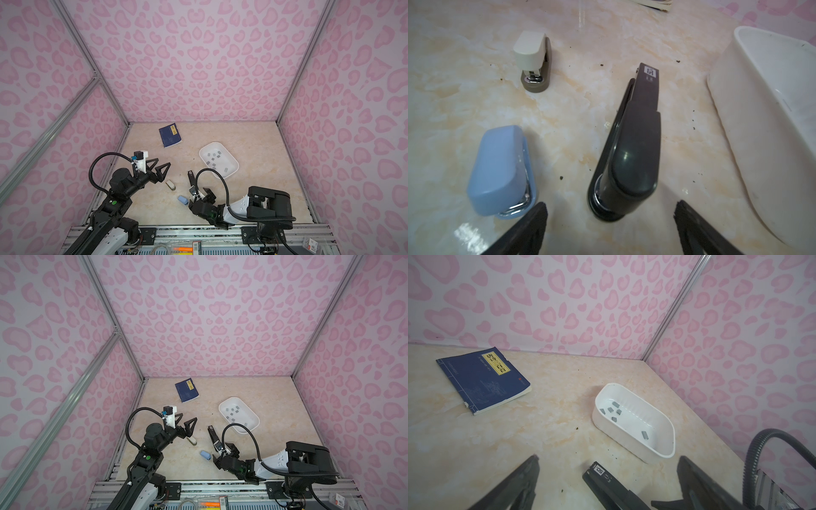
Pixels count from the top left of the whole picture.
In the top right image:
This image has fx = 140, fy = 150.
The planar move that aligns the end effector with the blue stapler at column 500, row 167 is 6 cm left and 3 cm up.
The cream stapler at column 531, row 52 lies roughly 14 cm from the fingertips.
To bring the tool in line with the black stapler at column 635, row 143, nudge it right.
